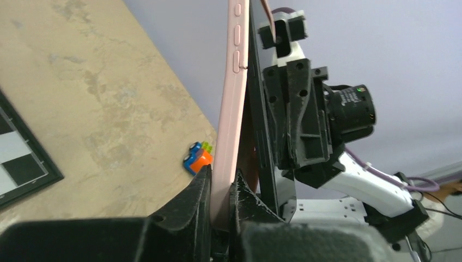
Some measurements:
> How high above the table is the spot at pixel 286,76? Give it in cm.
35.3
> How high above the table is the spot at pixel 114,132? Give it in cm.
0.0
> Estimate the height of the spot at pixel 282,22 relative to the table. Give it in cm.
37.4
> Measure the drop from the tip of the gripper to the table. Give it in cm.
31.0
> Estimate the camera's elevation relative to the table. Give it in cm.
39.3
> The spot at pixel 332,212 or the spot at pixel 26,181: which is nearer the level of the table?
spot at pixel 26,181
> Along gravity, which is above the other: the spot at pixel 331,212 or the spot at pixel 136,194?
spot at pixel 331,212
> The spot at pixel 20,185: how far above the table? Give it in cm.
2.1
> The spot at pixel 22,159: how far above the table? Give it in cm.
2.1
